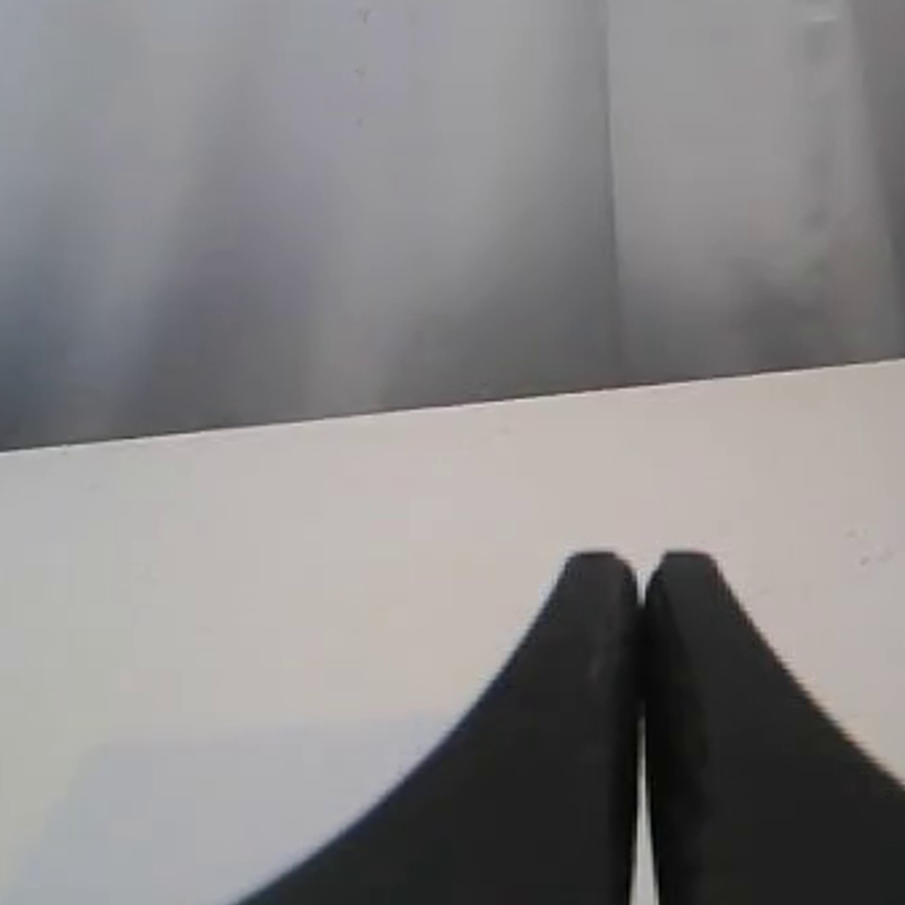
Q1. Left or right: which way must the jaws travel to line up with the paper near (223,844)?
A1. Easy: left.

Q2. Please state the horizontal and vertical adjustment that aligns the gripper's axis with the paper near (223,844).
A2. The gripper should go 137 millimeters left and 248 millimeters down.

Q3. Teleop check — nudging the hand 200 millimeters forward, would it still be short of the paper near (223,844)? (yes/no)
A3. Yes.

